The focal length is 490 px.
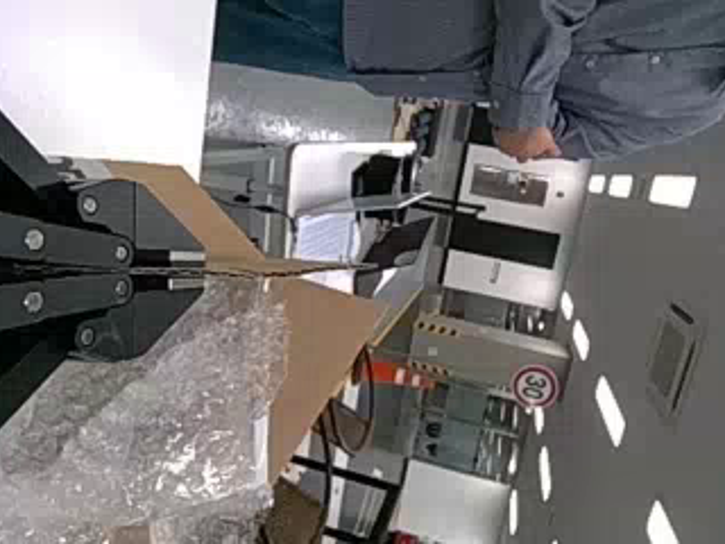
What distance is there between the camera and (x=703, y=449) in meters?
3.03

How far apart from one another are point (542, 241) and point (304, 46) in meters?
9.46

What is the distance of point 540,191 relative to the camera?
944.1 centimetres

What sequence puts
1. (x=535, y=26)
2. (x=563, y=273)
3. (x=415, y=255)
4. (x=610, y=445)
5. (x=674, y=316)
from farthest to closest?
(x=563, y=273) → (x=610, y=445) → (x=674, y=316) → (x=415, y=255) → (x=535, y=26)

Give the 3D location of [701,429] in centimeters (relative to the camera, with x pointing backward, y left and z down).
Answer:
(-312.3, -229.3, 107.0)

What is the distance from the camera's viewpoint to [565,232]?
9381mm

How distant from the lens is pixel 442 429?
32.765 ft

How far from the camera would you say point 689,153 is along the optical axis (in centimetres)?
432.2

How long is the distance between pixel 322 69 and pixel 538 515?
8.28 meters

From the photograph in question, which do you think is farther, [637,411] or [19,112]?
[637,411]

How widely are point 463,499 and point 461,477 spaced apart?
0.43 metres

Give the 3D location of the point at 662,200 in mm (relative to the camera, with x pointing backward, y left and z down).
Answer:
(-4744, -3063, -730)

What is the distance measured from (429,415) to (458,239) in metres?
3.71

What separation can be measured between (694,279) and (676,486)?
1576mm

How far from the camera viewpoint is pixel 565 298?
363.93 inches

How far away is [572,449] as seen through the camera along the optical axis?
6249 mm

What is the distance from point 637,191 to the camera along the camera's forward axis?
5748mm

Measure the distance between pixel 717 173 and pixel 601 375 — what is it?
2.82 metres

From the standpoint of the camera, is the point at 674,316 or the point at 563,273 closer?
the point at 674,316

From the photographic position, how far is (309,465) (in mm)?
2298

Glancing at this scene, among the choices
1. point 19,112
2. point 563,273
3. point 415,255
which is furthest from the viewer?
point 563,273

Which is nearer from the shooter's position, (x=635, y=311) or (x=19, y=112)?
(x=19, y=112)

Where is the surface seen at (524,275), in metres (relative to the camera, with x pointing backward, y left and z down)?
(-9.690, -3.285, 0.069)
